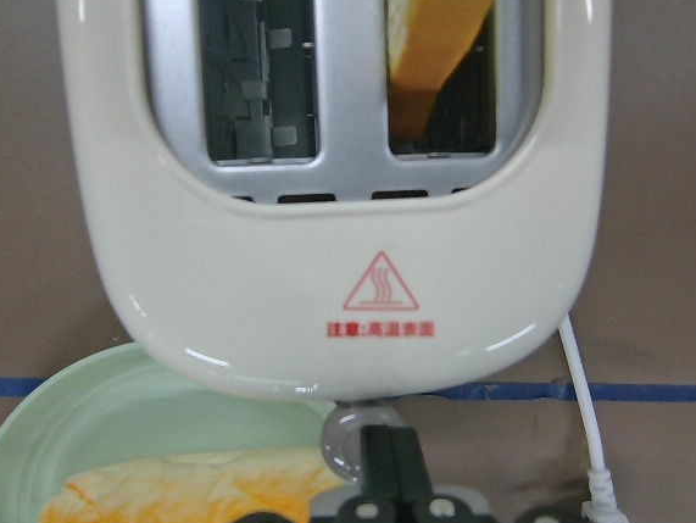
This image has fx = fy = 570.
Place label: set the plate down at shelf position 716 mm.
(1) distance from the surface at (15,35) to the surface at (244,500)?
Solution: 23.8 cm
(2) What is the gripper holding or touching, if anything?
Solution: The dark gripper at the bottom edge appears close to the toaster's lever, but it is not clear whether it is touching it.
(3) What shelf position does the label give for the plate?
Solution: 716 mm
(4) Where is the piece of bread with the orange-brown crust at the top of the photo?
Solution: In the toaster's right slot
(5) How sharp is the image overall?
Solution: The image is slightly soft and grainy, but the main objects are still clear.
